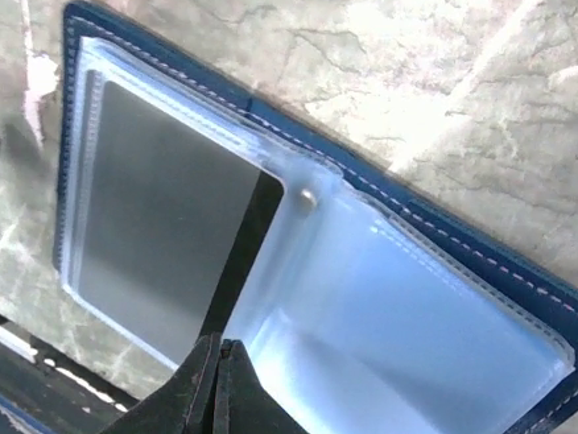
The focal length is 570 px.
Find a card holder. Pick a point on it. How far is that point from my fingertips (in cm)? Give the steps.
Where the fingertips would meet: pixel (220, 350), depth: about 14.9 cm
Card holder: pixel (238, 231), depth: about 15.4 cm
Ahead = object depth - fingertip depth = 15.4 - 14.9 = 0.5 cm
Right of the fingertips: about 0.5 cm
Down from the fingertips: about -3.1 cm
Straight-line distance = sqrt(ahead^2 + right^2 + down^2) = sqrt(0.5^2 + 0.5^2 + (-3.1)^2) = 3.2 cm
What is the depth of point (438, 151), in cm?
12.2
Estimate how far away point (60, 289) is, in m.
0.23
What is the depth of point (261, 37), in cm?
13.0
